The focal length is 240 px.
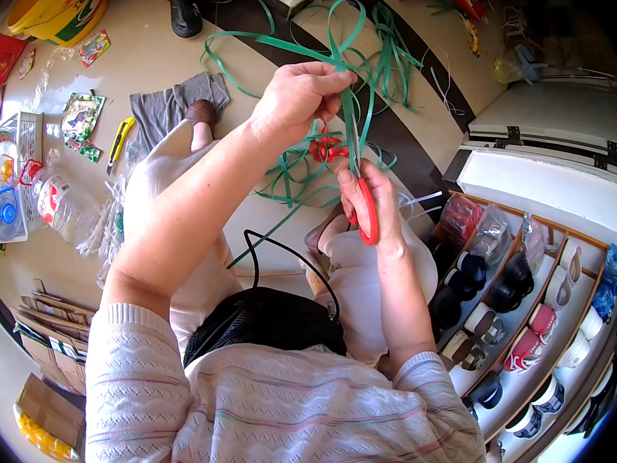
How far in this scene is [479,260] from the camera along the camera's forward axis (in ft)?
2.199

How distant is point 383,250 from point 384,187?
80mm

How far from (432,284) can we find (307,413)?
1.009 ft

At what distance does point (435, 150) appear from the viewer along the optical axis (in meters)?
0.817

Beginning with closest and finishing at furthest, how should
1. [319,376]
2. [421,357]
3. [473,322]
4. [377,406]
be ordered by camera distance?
[377,406]
[319,376]
[421,357]
[473,322]

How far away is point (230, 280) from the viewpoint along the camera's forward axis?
0.372 m

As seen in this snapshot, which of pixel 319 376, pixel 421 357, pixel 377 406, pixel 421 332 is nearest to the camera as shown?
pixel 377 406

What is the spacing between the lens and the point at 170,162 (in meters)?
0.242

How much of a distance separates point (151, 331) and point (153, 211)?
0.104 meters

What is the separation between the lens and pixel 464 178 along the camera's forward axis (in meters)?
0.760

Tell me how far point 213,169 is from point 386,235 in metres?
0.205

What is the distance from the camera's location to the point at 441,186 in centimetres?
90.1

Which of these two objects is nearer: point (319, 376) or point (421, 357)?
point (319, 376)

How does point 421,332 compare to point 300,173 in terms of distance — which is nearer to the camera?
point 421,332

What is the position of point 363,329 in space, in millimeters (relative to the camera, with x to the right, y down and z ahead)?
(98, 171, 385)

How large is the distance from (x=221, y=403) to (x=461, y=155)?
3.515ft

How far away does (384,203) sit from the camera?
268 millimetres

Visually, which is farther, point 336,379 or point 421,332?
point 421,332

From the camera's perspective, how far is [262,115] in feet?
0.622

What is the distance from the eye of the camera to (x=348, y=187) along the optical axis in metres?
0.263

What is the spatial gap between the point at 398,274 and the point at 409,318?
73 millimetres

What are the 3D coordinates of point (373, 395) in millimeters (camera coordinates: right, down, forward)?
(69, 169, 197)

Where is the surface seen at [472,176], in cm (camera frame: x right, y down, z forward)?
(63.0, -20.2, 73.3)
